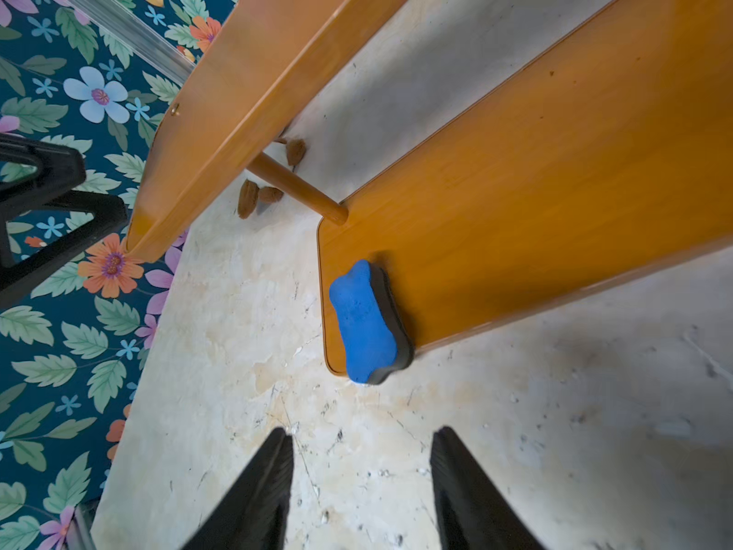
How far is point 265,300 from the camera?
0.32 m

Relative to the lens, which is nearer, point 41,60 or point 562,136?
point 562,136

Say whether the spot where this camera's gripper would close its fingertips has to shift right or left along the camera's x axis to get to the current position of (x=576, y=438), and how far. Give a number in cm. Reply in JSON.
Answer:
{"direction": "right", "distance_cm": 9.2}

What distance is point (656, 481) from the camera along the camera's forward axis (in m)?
0.12

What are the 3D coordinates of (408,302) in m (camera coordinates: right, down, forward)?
(0.026, 0.015, 0.194)

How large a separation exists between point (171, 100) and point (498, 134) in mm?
693

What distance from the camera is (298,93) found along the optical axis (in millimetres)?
84

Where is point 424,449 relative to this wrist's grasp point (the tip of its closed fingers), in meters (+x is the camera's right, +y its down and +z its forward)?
(0.036, 0.040, 0.076)

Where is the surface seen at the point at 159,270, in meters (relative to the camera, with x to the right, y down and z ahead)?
(-0.408, -0.009, 0.583)

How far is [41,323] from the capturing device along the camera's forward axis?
0.46 meters

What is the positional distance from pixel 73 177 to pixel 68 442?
0.58 meters

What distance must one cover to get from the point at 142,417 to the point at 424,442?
1.459 ft

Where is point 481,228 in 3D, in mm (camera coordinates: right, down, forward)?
(65, -25, 180)

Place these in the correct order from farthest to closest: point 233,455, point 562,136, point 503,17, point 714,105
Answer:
point 233,455
point 503,17
point 562,136
point 714,105

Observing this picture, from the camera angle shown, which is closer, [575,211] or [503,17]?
[575,211]

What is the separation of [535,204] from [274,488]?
16.5 cm

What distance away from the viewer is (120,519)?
0.38m

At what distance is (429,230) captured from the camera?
201 millimetres

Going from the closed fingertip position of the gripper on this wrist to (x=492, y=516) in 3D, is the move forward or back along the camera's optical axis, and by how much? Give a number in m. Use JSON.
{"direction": "back", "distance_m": 0.032}

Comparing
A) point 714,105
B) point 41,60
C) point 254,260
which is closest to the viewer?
point 714,105

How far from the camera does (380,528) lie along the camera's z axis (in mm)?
175

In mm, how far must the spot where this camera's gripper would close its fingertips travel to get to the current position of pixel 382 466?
106

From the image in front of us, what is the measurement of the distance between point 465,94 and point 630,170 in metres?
0.12

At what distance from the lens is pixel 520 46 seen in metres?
0.21

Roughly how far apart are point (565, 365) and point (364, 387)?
11.6cm

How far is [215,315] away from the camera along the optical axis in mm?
375

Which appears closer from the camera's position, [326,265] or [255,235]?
[326,265]
